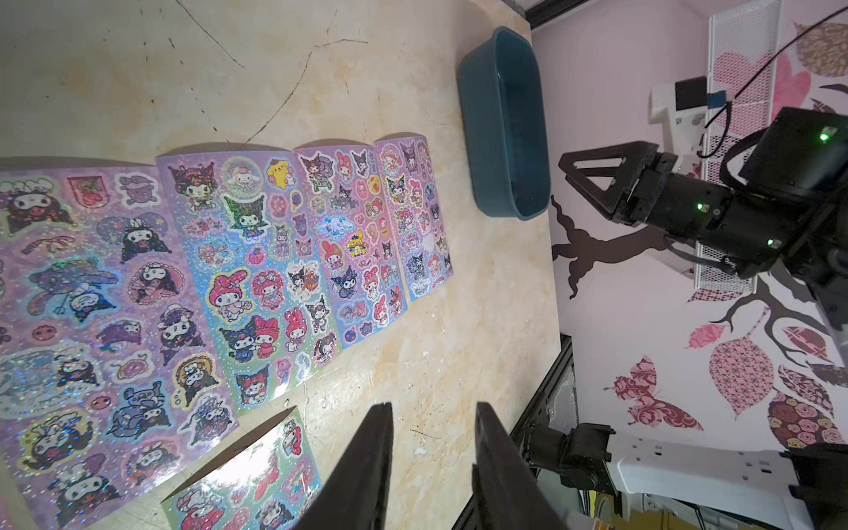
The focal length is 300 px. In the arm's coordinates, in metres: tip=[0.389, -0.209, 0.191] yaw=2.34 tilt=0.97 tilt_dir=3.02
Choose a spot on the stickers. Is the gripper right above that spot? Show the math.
Stickers: at (257, 257)
Where the gripper would land: (245, 346)
Error right in the picture ≈ 0.004 m
Error up in the picture ≈ 0.059 m
Picture right, in the arm's axes = (cos(yaw), sin(yaw)) = (cos(2.34), sin(2.34)) = (-0.696, 0.718)
Picture up, in the arm's axes = (-sin(yaw), cos(yaw)) = (-0.718, -0.696)
Move = error right × picture right + error up × picture up = 0.004 × (-0.696, 0.718) + 0.059 × (-0.718, -0.696) = (-0.045, -0.038) m
Goal = tip + move = (0.389, -0.209) + (-0.045, -0.038) = (0.344, -0.247) m
Distance to move = √((-0.045)² + (-0.038)²) = 0.059 m
Lined up (within 0.02 m)? 0.059 ≥ 0.02, so no
